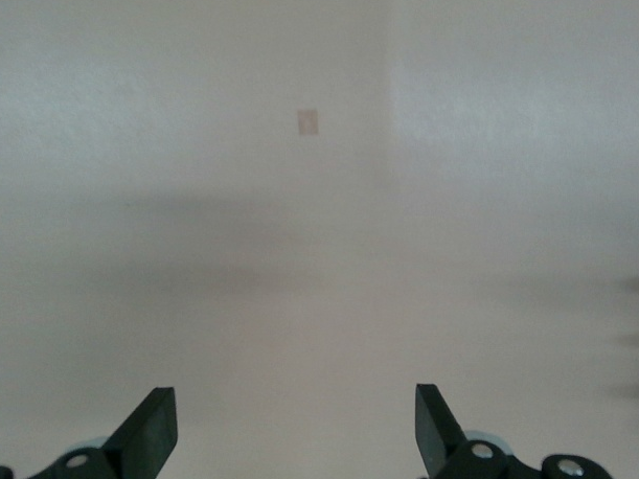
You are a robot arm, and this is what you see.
Question: What's the depth to pixel <398, 104>?
Answer: 47.8 cm

Question: In this picture, how far from the camera is pixel <211, 161>?
Answer: 50.2 cm

Question: What's the spatial distance between pixel <32, 8> and pixel <398, 104>?
Answer: 44.2 cm

Question: depth of pixel <200, 161>
Answer: 50.2 cm

